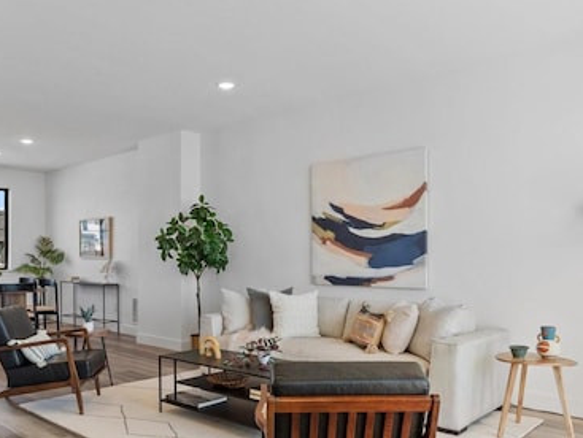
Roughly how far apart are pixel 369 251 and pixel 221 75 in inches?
85.7

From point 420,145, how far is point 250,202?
86.9 inches

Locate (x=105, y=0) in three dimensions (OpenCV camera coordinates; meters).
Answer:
(-1.19, -1.39, 3.45)

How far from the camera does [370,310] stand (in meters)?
4.87

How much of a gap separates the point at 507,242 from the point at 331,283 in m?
1.75

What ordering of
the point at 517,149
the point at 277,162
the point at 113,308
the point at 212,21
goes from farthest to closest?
1. the point at 113,308
2. the point at 277,162
3. the point at 517,149
4. the point at 212,21

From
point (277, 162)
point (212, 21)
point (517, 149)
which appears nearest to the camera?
point (212, 21)

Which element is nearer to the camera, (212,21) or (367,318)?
(212,21)

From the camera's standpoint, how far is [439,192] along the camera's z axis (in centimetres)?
499

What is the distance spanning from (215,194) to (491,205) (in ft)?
11.4

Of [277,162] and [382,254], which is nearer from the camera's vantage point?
[382,254]

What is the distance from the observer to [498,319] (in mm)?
4590

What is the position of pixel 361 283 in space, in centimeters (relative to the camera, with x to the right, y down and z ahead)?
(68, 65, 537)

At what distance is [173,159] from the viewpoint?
6886mm

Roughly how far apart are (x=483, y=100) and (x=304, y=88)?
64.5 inches

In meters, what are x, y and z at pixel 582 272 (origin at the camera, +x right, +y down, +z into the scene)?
(2.17, 0.41, 4.23)

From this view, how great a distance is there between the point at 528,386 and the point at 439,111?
2.47 metres

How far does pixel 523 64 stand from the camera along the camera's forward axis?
4613 mm

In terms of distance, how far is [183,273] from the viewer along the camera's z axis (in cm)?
645

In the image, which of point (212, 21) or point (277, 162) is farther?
point (277, 162)

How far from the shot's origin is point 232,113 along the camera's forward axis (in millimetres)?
6256

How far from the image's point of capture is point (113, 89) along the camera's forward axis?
5.24 m

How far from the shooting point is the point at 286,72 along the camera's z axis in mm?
4928
